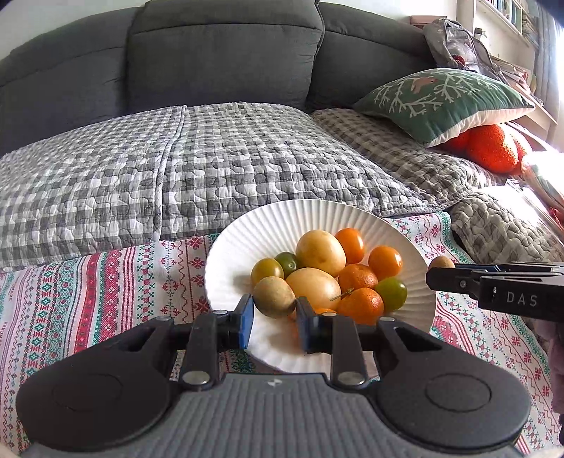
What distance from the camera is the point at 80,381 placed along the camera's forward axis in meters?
0.05

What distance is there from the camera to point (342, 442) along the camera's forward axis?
4.0cm

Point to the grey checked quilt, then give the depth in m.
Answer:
(176,168), 0.314 m

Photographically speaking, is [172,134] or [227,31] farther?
[227,31]

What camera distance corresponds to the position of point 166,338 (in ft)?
0.27

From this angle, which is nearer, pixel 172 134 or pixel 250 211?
pixel 250 211

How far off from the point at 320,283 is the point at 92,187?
11.51 inches

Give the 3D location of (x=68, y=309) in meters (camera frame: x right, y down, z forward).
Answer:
(-0.211, 0.070, 0.202)

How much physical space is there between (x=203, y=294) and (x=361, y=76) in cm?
79.1

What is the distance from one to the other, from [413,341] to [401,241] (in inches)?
8.03

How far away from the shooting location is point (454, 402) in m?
0.04

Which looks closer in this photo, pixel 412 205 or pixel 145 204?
pixel 145 204

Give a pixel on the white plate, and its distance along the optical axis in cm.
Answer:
(353, 218), 29.1 cm

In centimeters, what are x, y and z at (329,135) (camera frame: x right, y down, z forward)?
(11.1, -21.4, 49.6)

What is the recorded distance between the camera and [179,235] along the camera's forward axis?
28.9cm

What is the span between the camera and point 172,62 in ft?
1.85

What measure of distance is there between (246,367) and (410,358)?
5.86 inches

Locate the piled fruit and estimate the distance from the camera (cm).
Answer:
(330,271), 22.7 cm

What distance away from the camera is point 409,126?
434mm

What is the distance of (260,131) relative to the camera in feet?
1.52
